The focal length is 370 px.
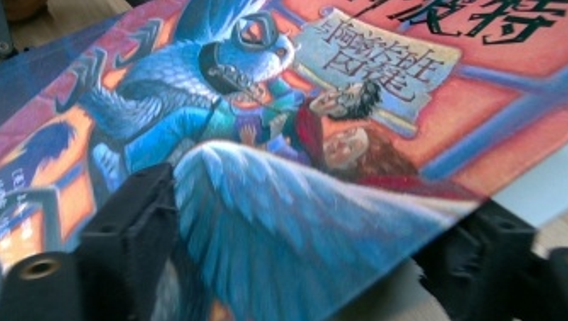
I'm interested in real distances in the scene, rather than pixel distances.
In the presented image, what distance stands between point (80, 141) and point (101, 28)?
71 mm

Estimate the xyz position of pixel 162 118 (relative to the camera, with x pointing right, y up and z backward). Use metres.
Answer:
(-0.048, 0.017, -0.143)

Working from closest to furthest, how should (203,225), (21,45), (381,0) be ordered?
(203,225) → (381,0) → (21,45)

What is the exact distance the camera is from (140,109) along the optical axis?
0.482ft

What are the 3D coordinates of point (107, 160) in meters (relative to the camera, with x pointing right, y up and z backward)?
(-0.065, 0.000, -0.133)

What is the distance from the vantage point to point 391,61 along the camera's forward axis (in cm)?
12.0

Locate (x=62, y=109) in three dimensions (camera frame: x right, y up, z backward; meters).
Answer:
(-0.094, 0.022, -0.149)

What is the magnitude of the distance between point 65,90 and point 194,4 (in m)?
0.075

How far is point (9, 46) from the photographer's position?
0.646 feet

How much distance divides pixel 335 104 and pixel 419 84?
0.024 meters

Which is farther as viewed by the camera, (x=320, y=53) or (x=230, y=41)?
(x=230, y=41)

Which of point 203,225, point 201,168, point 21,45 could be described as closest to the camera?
point 203,225

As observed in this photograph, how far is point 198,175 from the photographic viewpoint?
11.4 cm

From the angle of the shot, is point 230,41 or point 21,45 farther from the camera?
point 21,45

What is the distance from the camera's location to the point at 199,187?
106 mm

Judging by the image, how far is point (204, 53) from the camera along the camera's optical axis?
0.162 meters

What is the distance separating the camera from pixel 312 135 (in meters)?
0.107

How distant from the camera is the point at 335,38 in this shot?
0.142 metres

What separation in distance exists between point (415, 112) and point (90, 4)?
292 mm

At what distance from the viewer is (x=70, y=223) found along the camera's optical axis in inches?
4.04

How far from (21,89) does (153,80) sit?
0.062 m

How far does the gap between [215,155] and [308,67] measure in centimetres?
4.8

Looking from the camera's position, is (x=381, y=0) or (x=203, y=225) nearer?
(x=203, y=225)
